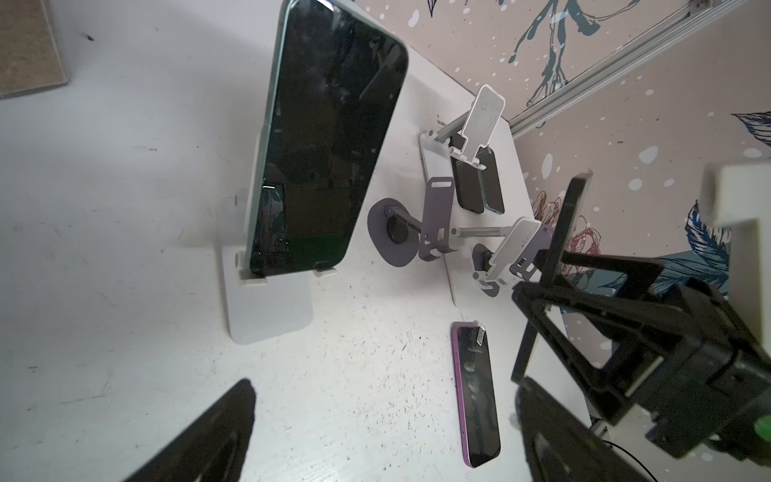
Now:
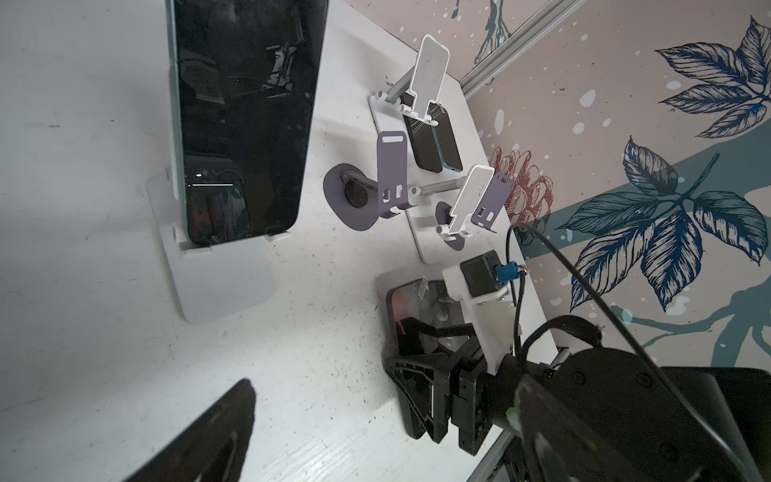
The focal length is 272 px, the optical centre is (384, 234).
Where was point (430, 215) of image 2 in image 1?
[466, 257]
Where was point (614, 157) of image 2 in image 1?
[675, 221]
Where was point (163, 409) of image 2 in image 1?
hidden
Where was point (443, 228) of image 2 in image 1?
[480, 275]
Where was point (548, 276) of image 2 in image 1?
[587, 336]
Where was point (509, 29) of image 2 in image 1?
[567, 76]
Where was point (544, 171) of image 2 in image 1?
[592, 223]
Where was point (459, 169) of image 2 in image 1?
[501, 211]
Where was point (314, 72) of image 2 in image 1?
[383, 131]
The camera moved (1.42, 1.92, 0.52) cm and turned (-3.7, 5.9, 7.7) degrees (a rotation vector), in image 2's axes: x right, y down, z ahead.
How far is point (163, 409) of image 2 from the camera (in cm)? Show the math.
In image 1: hidden, so can't triangulate
Depth ≈ 17.0 cm
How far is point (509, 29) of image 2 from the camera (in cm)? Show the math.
In image 1: (567, 76)
Lens distortion: small, but non-square pixels can throw off triangulation
Depth ≈ 69.7 cm
